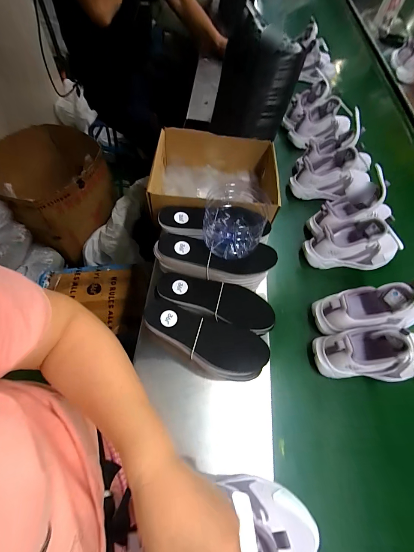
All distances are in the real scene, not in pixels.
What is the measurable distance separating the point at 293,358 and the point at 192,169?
0.501 metres

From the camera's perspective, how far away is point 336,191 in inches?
27.09

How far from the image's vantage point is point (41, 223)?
1.047m

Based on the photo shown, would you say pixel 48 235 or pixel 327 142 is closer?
pixel 327 142

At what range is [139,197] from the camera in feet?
4.111

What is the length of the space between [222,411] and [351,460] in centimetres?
22.7

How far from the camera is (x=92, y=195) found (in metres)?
1.081

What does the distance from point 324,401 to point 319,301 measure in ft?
0.608

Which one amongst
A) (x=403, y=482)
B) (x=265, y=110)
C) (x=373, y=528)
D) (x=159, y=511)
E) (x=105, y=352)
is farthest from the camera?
(x=265, y=110)

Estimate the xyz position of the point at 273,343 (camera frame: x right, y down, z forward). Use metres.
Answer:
(0.136, 0.137, 0.525)

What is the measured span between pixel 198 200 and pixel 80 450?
0.421 m

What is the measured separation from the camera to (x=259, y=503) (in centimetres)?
32.7

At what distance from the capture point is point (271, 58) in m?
0.522

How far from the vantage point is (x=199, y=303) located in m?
0.447

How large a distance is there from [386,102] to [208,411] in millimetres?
1523

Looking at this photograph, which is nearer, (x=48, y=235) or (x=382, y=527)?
(x=382, y=527)

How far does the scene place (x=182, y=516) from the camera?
178 mm

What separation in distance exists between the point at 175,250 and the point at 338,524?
475mm

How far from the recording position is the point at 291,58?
1.695 ft

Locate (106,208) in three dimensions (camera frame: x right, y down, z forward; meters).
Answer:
(-0.499, -0.333, 1.278)

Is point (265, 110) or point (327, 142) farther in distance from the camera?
point (327, 142)

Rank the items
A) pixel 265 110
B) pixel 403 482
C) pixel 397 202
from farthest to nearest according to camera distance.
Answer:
pixel 397 202
pixel 265 110
pixel 403 482

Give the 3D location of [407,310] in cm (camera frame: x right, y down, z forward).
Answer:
(34.1, 5.9, 43.8)
